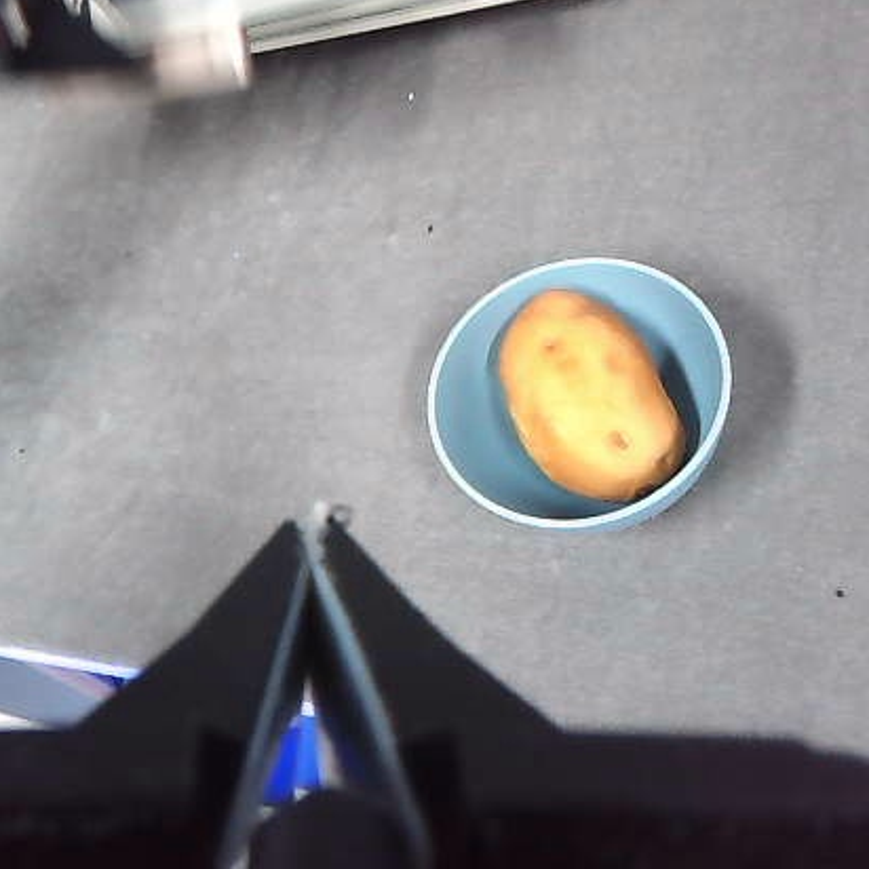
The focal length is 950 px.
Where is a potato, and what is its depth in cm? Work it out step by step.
Location: (589, 406)
Edge pixels: (517, 428), (654, 366)
Size in the image = √((654 − 517)² + (428 − 366)²) = 150 px
True size ≈ 5.9 cm
Distance from the camera = focal length × true size / size in the image = 950 × 5.9 / 150 = 37.4 cm
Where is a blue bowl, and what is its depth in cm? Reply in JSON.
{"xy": [477, 446], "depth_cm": 41.8}
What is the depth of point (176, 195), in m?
0.64
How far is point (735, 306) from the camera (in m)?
0.43
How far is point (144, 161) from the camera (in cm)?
67.0
